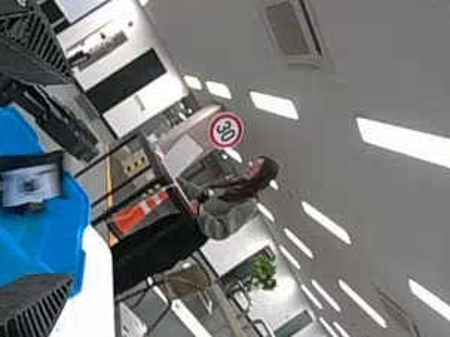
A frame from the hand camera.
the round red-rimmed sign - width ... 0.43 m
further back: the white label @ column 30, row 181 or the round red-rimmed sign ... The round red-rimmed sign
